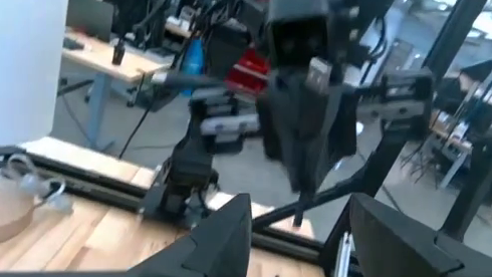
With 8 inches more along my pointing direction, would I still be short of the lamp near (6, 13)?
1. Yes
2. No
1.

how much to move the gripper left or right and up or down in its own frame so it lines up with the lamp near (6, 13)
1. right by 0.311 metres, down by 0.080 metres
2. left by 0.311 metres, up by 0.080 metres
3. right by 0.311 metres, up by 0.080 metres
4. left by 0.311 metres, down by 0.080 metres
2.

